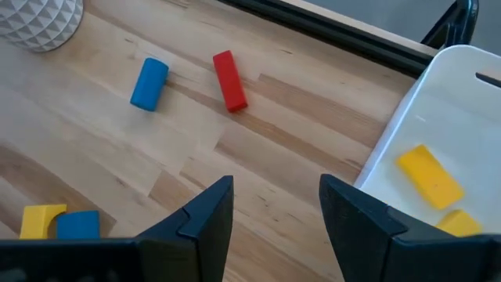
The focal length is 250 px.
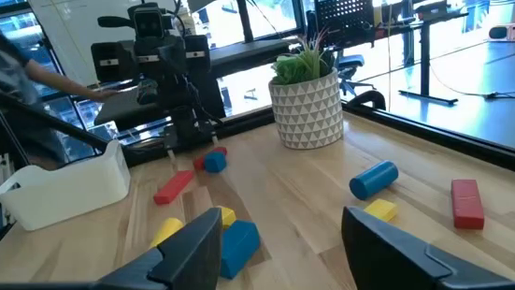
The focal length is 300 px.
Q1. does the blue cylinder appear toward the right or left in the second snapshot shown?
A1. right

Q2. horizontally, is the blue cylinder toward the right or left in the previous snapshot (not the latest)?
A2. left

